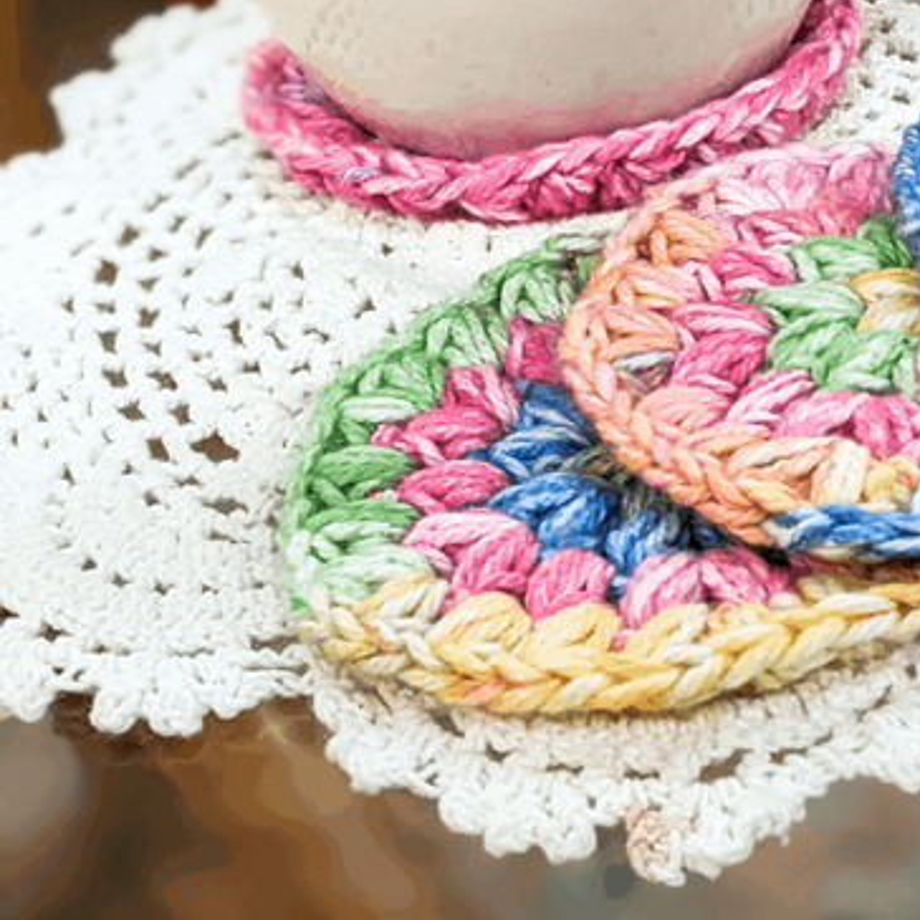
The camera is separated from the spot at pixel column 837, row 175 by 0.35 m.
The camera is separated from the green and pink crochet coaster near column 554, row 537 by 0.31 m.
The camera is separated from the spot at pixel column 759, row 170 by 0.35 m.
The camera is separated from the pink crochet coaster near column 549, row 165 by 0.37 m.
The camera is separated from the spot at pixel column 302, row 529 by 0.31 m.
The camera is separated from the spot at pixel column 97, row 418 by 0.36 m.
